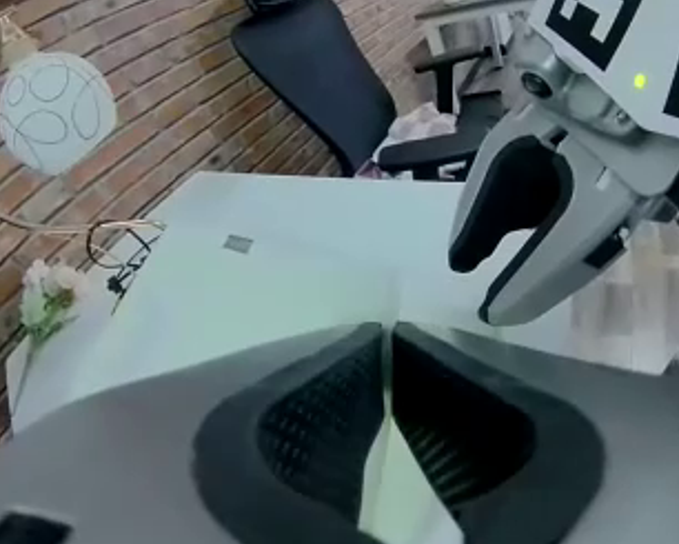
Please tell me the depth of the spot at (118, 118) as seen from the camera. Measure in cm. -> Roughly 65.2 cm.
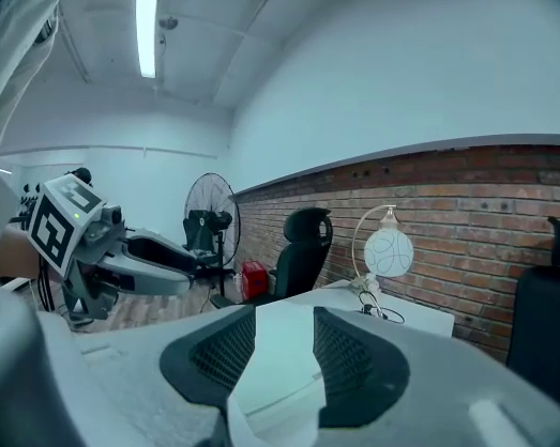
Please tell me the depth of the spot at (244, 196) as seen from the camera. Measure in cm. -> Roughly 251.4 cm.
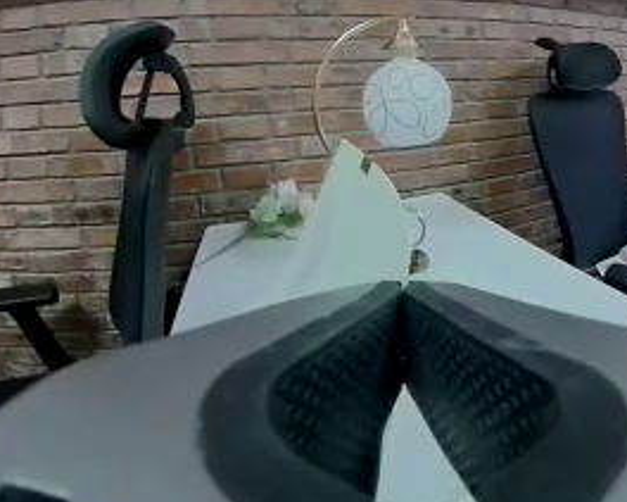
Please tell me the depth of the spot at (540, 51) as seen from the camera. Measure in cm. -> Roughly 83.1 cm.
